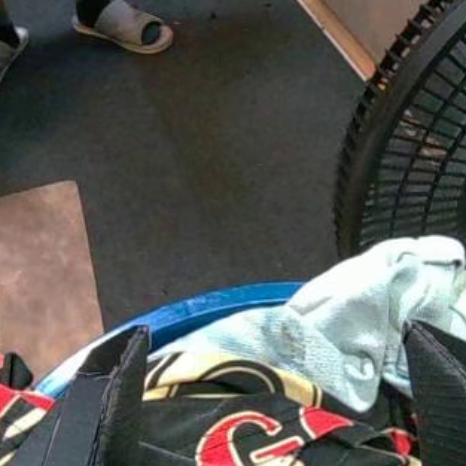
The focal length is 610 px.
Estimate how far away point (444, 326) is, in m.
0.275
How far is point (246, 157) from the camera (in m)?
1.071
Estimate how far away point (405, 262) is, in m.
0.277
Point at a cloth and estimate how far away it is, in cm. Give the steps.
Pixel: (335, 334)
Edge pixels: (374, 401), (414, 238)
Size in the image = √((414 - 374)² + (401 - 238)²) = 168 px
Actual size ≈ 8.0 cm
Distance from the camera = focal length × actual size / size in the image = 610 × 8.0 / 168 = 29.0 cm
